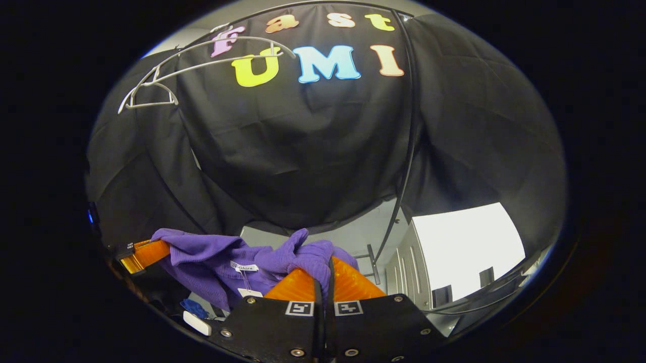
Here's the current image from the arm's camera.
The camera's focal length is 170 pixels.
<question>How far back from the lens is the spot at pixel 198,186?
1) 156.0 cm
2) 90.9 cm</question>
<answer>2</answer>
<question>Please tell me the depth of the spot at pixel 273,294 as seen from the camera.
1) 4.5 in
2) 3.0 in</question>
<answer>2</answer>
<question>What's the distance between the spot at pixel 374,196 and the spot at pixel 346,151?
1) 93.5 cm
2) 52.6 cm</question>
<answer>2</answer>
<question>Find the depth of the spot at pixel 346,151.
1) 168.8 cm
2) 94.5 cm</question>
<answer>2</answer>
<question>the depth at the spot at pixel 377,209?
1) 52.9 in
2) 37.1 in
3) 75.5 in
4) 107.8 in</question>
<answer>1</answer>
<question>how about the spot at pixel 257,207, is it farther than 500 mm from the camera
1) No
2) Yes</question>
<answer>2</answer>
